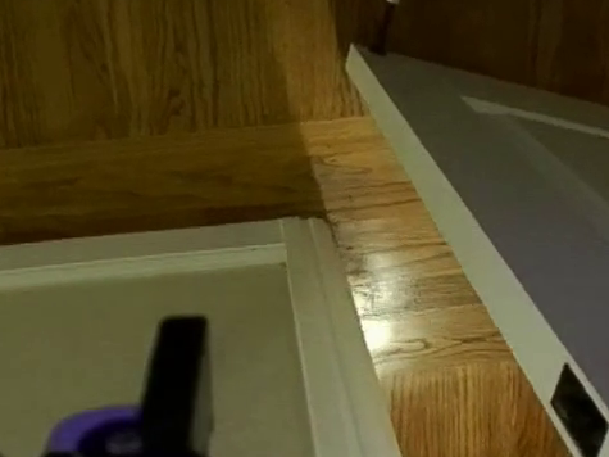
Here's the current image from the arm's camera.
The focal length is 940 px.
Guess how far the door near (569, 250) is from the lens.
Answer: approximately 0.64 m
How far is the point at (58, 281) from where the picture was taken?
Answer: approximately 1.28 m
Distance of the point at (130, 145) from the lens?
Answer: approximately 1.36 m
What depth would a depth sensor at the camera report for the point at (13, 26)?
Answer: approximately 1.28 m
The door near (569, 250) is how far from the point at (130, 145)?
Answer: approximately 0.85 m
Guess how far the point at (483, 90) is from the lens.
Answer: approximately 1.22 m
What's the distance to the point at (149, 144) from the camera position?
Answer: approximately 1.36 m
